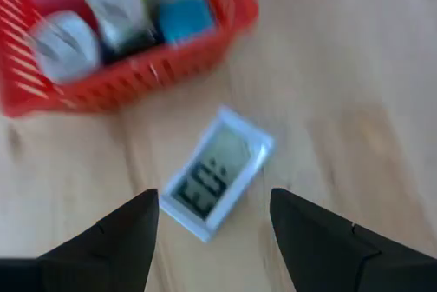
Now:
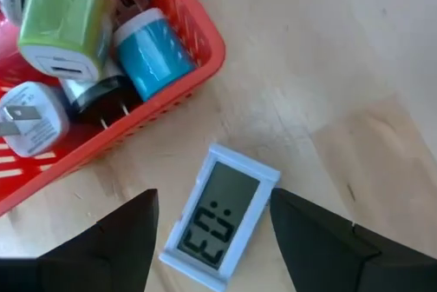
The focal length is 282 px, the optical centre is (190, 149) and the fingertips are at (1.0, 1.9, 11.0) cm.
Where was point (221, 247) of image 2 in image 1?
[212, 201]
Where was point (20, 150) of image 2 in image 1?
[50, 73]
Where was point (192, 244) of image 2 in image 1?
[186, 195]
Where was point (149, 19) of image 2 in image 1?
out of view
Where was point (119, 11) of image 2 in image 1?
out of view
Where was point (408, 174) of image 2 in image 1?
[384, 171]
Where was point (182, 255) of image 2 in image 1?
[176, 202]
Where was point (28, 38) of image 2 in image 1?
out of view
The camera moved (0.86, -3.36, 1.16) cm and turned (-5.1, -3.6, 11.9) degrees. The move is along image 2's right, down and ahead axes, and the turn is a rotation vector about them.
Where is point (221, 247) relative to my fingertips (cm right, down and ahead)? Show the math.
In image 1: (212, 201)
Lens distortion: small
Corrected for the turn = (212, 201) rotated by (5.1, 3.6, -11.9) degrees = (237, 168)
Parallax in y = 168 - 247 = -79 px
Pixels from centre = 168 - 149 = 19 px
Depth = (focal length * move down - pixels from centre * move ahead) / parallax = (282 * (-3.36) - 19 * 1.16) / (-79) = (-947.52 - 22.04) / (-79) = -969.56 / (-79) = 12.3 cm
Right of the camera = (x - centre x) * depth / focal length = (221 - 190) * 12.3 / 282 = 1.4 cm
Down from the camera = (y - centre y) * depth / focal length = (247 - 149) * 12.3 / 282 = 4.3 cm
Offset = (right, down, depth) - fingertips = (1.4, 4.3, 12.3) - (1.0, 1.9, 11.0) = (0.4, 2.4, 1.3) cm
Is that point where the fingertips would close? no
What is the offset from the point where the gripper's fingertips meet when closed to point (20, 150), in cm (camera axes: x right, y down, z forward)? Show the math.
In image 1: (50, 73)
Lens distortion: small
Corrected for the turn = (50, 73) rotated by (5.1, 3.6, -11.9) degrees = (53, 77)
Parallax in y = 77 - 150 = -73 px
Pixels from centre = 77 - 149 = -72 px
Depth = (focal length * move down - pixels from centre * move ahead) / parallax = (282 * (-3.36) - (-72) * 1.16) / (-73) = (-947.52 - (-83.52)) / (-73) = -864 / (-73) = 11.8 cm
Right of the camera = (x - centre x) * depth / focal length = (20 - 190) * 11.8 / 282 = -7.1 cm
Down from the camera = (y - centre y) * depth / focal length = (150 - 149) * 11.8 / 282 = 0.0 cm
Offset = (right, down, depth) - fingertips = (-7.1, 0.0, 11.8) - (1.0, 1.9, 11.0) = (-8.1, -1.9, 0.8) cm
Is that point where the fingertips would close? no
